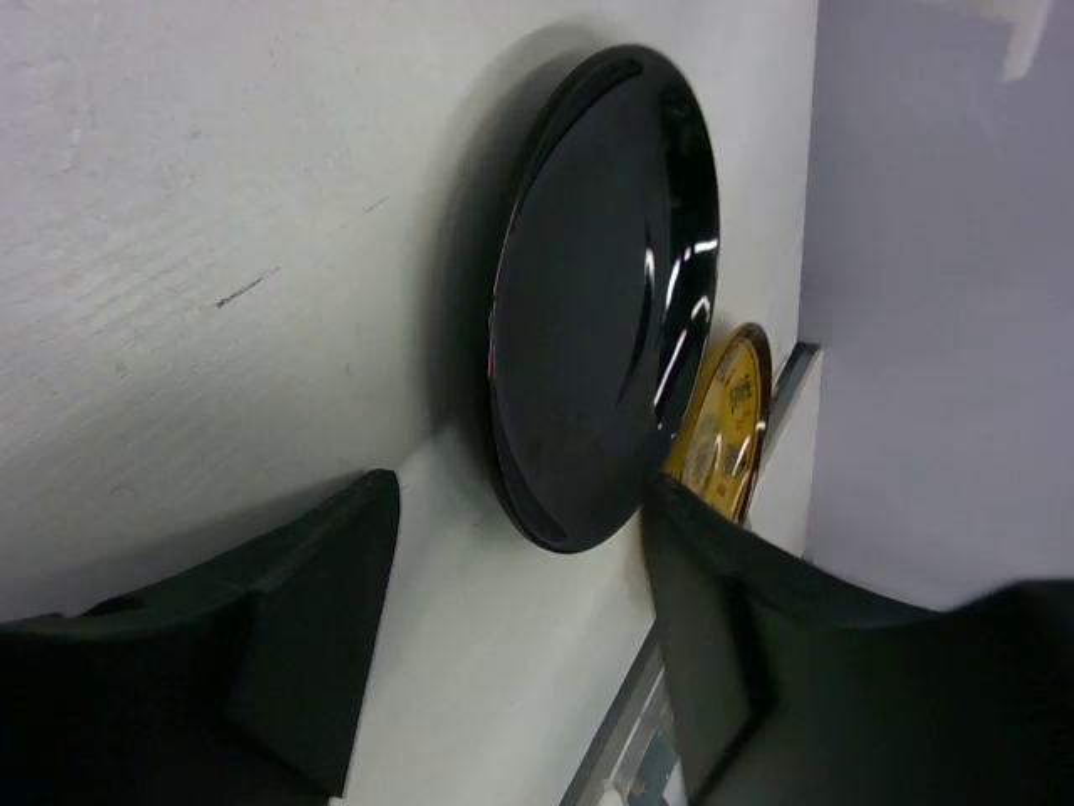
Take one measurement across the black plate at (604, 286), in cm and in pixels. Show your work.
Actual span ≈ 14.2 cm
Opposite edges: (569, 552), (637, 46)
Span in the image = √((637 - 569)² + (552 - 46)²) = 511 px
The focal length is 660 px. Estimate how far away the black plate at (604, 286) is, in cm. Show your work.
Distance = focal length · actual span / span in the image = 660 · 14.2 / 511 = 18.3 cm
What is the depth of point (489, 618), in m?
0.19
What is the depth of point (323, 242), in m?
0.11
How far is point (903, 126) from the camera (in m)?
0.41
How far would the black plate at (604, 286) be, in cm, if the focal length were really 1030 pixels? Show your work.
Distance = focal length · actual span / span in the image = 1030 · 14.2 / 511 = 28.6 cm
